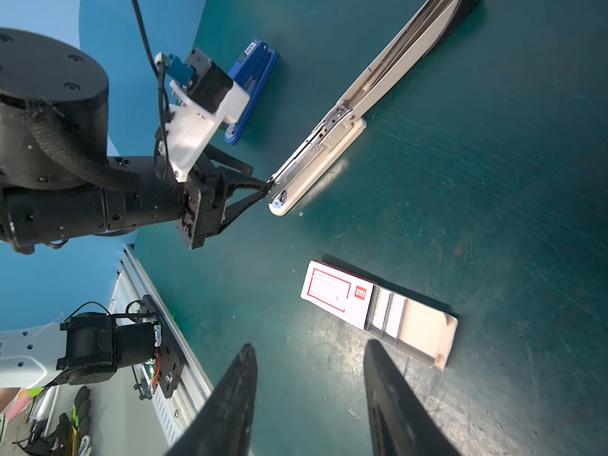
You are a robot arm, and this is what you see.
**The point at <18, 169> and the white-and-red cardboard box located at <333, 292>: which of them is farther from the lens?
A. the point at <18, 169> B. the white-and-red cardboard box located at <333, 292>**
B

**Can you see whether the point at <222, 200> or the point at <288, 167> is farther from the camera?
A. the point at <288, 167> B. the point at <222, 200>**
A

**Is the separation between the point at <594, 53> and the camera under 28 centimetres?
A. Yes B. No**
A

